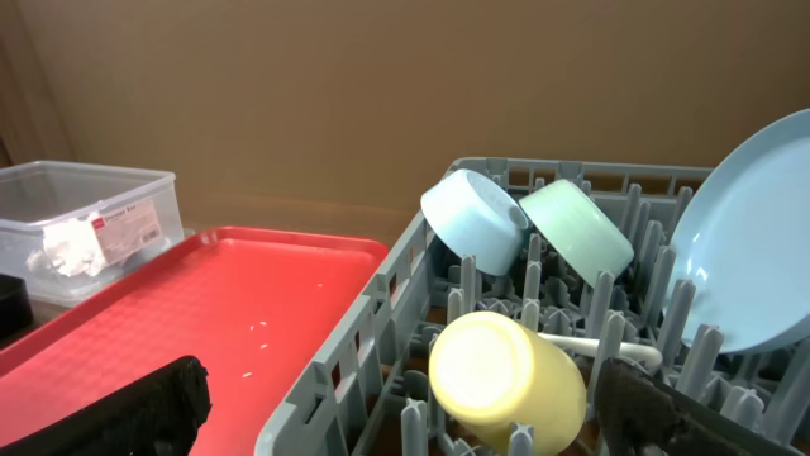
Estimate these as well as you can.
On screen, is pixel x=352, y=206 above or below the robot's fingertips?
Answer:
above
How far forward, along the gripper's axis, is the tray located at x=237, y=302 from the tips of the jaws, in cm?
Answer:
30.2
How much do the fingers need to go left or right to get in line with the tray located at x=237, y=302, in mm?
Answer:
left: 182
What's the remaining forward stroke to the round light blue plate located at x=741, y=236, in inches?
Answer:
9.1
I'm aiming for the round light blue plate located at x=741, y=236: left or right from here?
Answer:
right
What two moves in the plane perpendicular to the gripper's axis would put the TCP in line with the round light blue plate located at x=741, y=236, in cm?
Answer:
right: 27.9, down: 7.5
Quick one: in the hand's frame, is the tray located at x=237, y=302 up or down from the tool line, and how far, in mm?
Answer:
down: 191
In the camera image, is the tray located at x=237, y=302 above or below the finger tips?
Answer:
above
